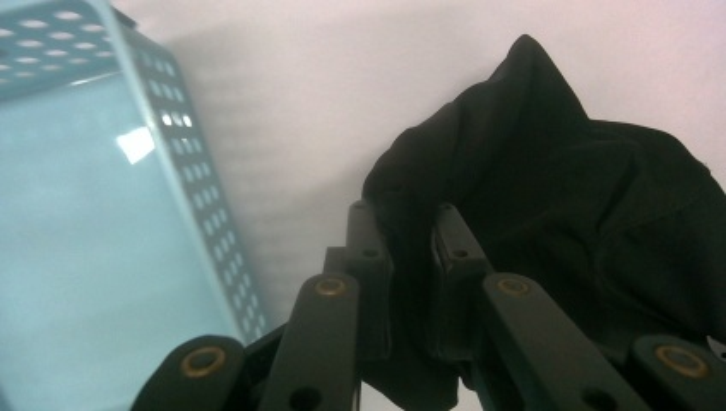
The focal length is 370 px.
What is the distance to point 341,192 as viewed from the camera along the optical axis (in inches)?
10.10

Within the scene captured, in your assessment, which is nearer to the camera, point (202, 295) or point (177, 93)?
point (177, 93)

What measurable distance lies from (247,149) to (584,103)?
0.24m

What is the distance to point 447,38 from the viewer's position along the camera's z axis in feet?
0.79

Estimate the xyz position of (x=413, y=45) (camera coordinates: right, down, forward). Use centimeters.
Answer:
(3.3, -10.4, 24.0)

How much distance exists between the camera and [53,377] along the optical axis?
10.25 inches

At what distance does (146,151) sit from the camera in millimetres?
235

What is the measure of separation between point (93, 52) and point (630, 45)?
33.3 centimetres

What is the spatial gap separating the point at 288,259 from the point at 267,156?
73mm

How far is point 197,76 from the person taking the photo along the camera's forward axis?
0.23 m

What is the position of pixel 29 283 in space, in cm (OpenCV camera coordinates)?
(-22.2, 5.2, 24.5)

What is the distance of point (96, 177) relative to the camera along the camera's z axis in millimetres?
235

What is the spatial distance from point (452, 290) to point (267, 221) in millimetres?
197

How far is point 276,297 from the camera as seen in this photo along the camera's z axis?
0.27 m

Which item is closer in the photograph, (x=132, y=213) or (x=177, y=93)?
(x=177, y=93)

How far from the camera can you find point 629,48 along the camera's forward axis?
0.26 m

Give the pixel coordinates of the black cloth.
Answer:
(550, 206)
